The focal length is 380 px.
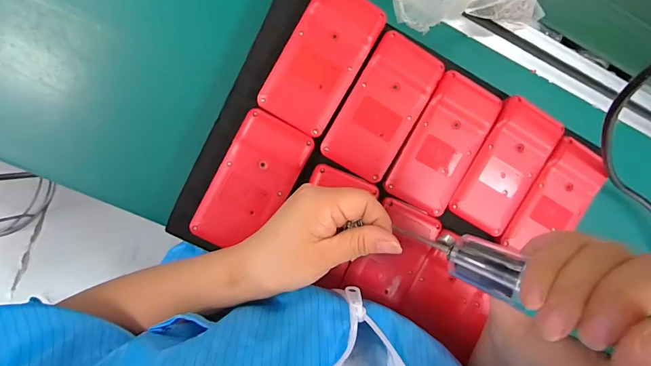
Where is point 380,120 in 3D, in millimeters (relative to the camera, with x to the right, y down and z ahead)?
(47, -54, 328)

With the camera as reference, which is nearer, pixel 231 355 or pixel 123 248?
pixel 231 355

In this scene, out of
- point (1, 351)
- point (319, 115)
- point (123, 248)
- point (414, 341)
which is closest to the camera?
point (1, 351)

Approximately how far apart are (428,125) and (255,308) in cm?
20.8

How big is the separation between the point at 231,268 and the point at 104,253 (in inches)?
41.48

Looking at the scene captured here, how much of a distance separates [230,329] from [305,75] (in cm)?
20.1

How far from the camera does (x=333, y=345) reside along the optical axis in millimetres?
239

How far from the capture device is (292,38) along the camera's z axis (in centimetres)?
30.9

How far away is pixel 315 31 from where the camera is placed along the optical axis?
31.0cm

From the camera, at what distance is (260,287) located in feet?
0.846

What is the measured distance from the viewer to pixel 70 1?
1.116 ft

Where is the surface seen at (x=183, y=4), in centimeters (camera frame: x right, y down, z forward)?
(-13.5, -17.0, 36.1)

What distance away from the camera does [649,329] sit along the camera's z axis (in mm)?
144

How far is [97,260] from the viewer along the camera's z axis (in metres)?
1.118

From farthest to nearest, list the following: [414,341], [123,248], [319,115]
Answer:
[123,248] > [319,115] > [414,341]

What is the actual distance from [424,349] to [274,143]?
19.8 centimetres

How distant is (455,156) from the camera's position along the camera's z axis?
0.340 meters

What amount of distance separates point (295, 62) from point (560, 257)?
0.762 ft

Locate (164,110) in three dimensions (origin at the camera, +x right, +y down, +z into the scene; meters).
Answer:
(-0.156, -0.070, 0.367)

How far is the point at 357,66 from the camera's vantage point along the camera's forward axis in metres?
0.318

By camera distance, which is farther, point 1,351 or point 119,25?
point 119,25

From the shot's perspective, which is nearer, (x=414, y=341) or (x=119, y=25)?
(x=414, y=341)

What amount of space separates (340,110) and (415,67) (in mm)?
74
